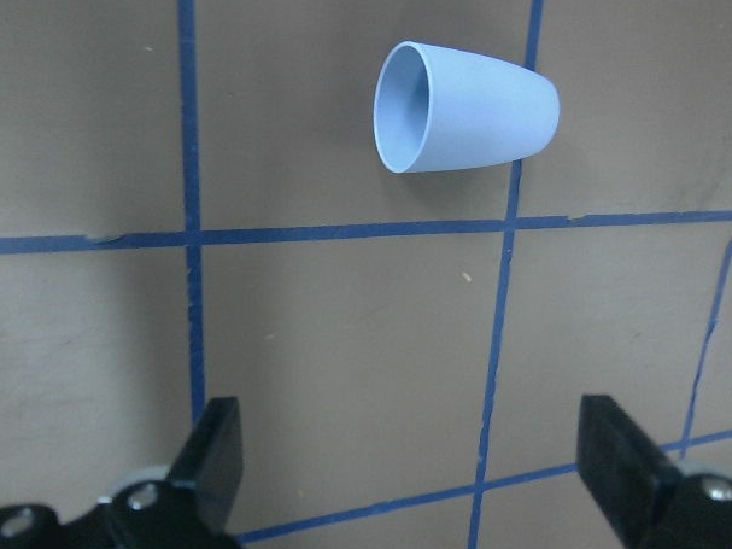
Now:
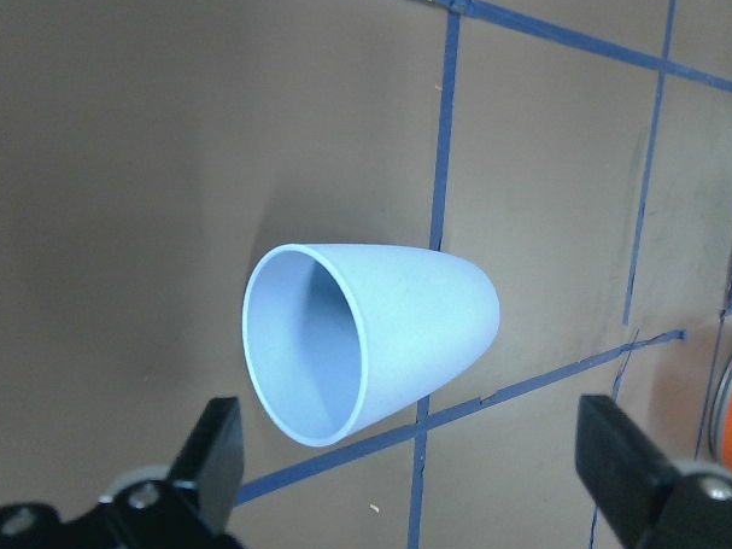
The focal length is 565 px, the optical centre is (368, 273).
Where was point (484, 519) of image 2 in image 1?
[569, 326]
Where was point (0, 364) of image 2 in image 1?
[235, 105]
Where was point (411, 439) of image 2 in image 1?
[501, 233]
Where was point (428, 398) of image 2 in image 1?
[517, 202]
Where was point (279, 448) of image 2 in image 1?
[394, 201]
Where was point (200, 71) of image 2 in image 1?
out of view
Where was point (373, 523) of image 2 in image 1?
[465, 289]
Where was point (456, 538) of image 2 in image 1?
[540, 332]
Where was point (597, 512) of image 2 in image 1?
[703, 371]
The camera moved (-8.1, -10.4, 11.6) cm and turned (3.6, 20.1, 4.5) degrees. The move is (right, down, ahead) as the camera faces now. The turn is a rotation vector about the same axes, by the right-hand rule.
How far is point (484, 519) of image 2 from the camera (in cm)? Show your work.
Match in image 1: (569, 326)
Lens distortion: small
With the camera's turn undone = (569, 326) rotated by (-3.6, -20.1, -4.5) degrees = (368, 351)
Shift in y = 351 − 519 = -168 px
Pixels from centre = 351 − 273 = 78 px
Depth = (focal length × move down − pixels from centre × move ahead) ÷ shift = (565 × (-10.4) − 78 × 11.6) ÷ (-168) = (-5876 − 904.8) ÷ (-168) = -6780.8 ÷ (-168) = 40.4 cm
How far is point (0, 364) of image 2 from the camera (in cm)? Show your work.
Match in image 1: (235, 105)
Lens distortion: small
With the camera's turn undone = (235, 105) rotated by (-3.6, -20.1, -4.5) degrees = (-13, 140)
Shift in y = 140 − 364 = -224 px
Pixels from centre = 140 − 273 = -133 px
Depth = (focal length × move down − pixels from centre × move ahead) ÷ shift = (565 × (-10.4) − (-133) × 11.6) ÷ (-224) = (-5876 − (-1542.8)) ÷ (-224) = -4333.2 ÷ (-224) = 19.3 cm
